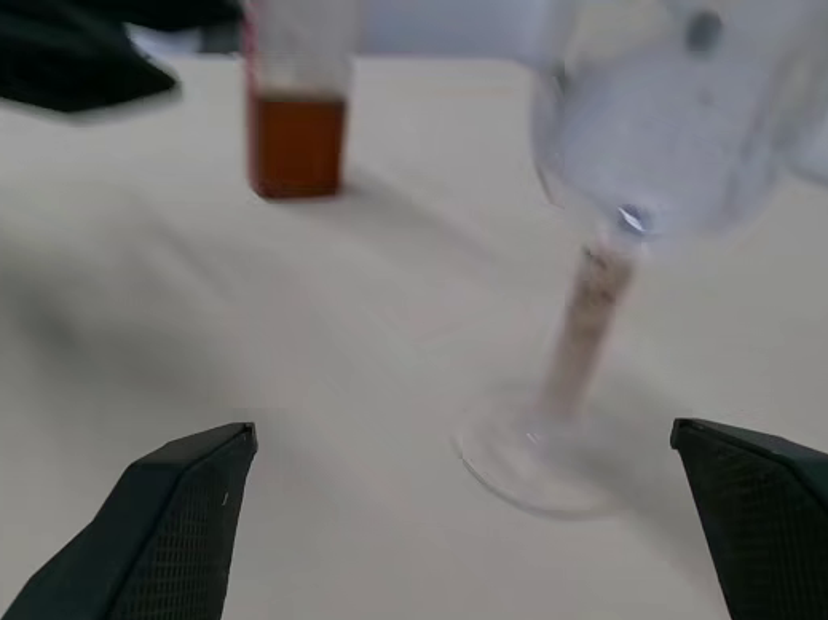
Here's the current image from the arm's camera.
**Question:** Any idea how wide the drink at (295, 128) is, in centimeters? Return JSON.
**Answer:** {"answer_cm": 5.7}

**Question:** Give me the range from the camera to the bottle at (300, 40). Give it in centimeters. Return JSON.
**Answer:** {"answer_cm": 34.8}

